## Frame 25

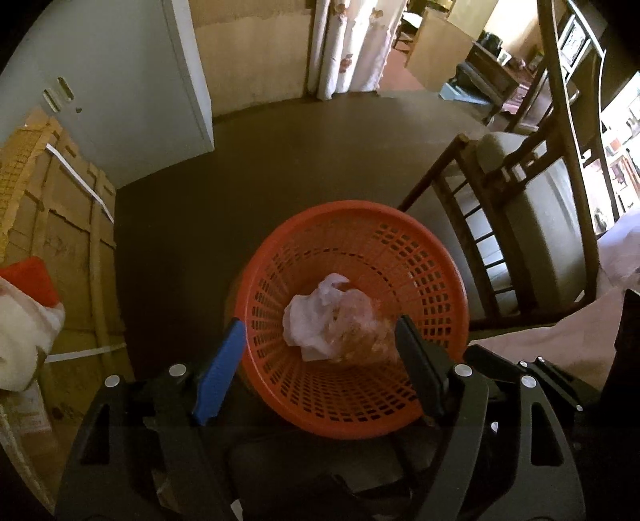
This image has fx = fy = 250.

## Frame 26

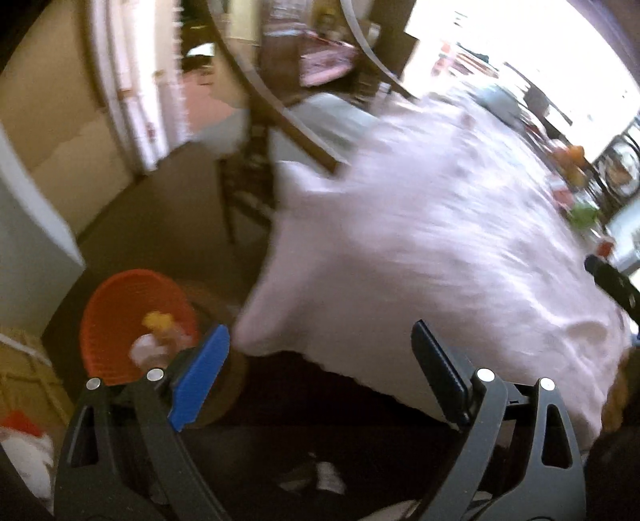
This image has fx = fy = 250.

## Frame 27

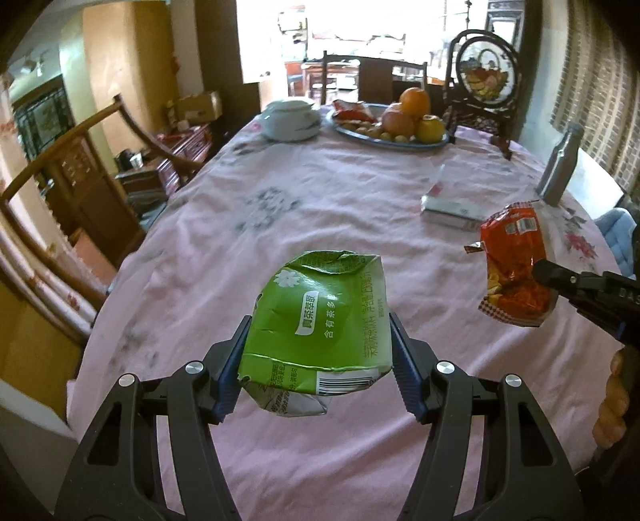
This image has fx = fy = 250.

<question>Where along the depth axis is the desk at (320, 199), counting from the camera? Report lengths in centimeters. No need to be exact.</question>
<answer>35 centimetres.</answer>
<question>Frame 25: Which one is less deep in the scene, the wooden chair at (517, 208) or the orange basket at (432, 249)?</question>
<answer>The orange basket.</answer>
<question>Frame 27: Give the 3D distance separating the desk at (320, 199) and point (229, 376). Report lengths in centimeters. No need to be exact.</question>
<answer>30 centimetres.</answer>
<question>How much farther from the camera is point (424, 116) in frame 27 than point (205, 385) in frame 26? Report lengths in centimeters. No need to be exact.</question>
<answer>40 centimetres.</answer>
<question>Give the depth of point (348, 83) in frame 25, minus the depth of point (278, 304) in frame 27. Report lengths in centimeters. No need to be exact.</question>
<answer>109 centimetres.</answer>
